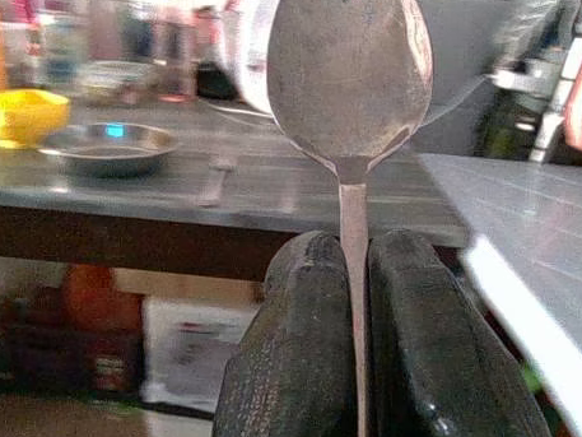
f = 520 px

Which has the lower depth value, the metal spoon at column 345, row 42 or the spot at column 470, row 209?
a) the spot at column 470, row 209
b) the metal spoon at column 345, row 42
b
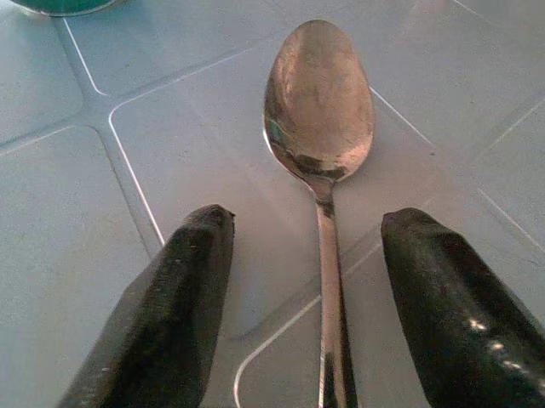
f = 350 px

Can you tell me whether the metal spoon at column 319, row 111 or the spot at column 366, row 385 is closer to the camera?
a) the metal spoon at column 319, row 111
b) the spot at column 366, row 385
b
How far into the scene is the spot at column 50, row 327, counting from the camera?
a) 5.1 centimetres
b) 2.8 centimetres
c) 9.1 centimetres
c
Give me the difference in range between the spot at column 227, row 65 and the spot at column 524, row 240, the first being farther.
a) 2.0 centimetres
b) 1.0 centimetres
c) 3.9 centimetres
c
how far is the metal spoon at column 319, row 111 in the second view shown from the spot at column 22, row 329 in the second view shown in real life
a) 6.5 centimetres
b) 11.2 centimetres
b
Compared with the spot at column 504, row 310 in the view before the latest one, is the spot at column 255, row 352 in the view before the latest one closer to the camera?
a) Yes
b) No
a
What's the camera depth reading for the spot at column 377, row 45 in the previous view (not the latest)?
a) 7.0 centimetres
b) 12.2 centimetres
b
